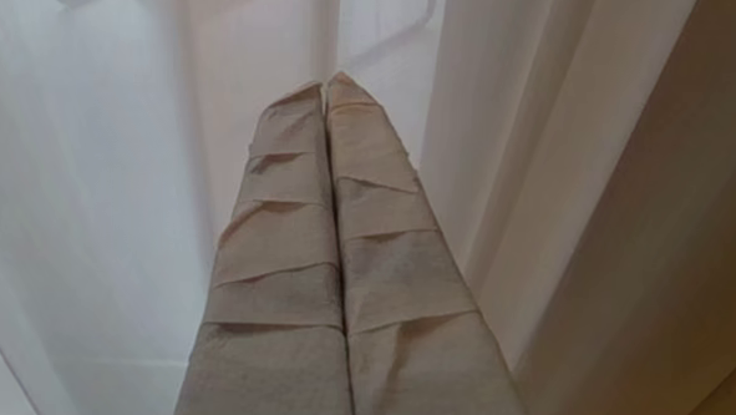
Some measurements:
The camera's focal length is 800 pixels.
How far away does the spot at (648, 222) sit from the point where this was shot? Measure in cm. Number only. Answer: 54.2
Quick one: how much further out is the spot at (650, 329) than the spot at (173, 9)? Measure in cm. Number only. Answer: 14.0
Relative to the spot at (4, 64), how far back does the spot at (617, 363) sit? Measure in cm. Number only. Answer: 16.4
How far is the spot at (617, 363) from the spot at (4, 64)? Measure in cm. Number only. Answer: 48.9
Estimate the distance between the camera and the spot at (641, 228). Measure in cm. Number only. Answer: 54.8
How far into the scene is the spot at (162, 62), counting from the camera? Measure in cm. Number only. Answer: 48.7
